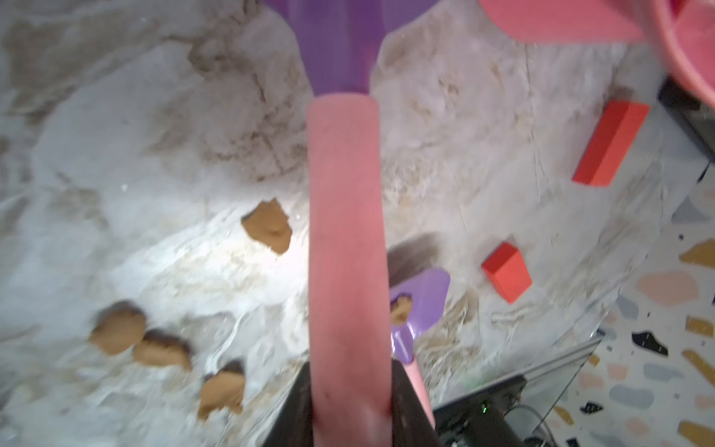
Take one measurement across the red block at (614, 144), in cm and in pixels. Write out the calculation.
True size ≈ 3.2 cm
Edge pixels: (592, 134), (627, 151)
Apparent size = √((627 − 592)² + (151 − 134)²) = 39 px
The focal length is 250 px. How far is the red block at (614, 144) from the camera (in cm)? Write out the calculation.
Depth = focal length × true size / apparent size = 250 × 3.2 / 39 = 20.5 cm
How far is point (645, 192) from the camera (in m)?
0.283
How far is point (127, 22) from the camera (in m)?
0.088
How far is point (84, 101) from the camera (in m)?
0.092
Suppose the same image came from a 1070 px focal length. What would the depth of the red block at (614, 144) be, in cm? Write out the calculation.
Depth = focal length × true size / apparent size = 1070 × 3.2 / 39 = 87.8 cm
